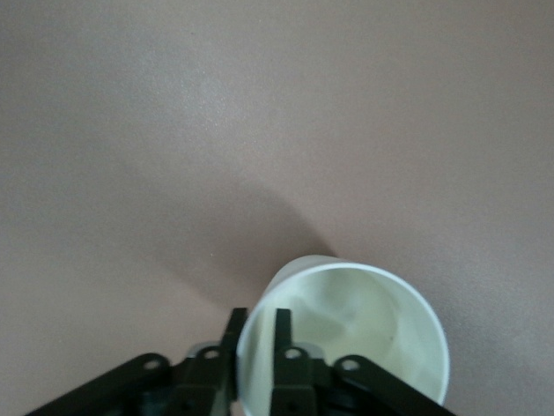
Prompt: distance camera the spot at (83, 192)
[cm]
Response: around 20.7 centimetres

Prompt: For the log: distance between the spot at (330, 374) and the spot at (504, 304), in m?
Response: around 0.147 metres

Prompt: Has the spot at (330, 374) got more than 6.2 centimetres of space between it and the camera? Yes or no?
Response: yes

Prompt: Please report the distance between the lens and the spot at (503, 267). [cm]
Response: around 19.9 centimetres

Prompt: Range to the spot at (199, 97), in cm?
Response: around 20.1 centimetres

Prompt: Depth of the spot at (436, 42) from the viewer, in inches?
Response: around 7.6 inches

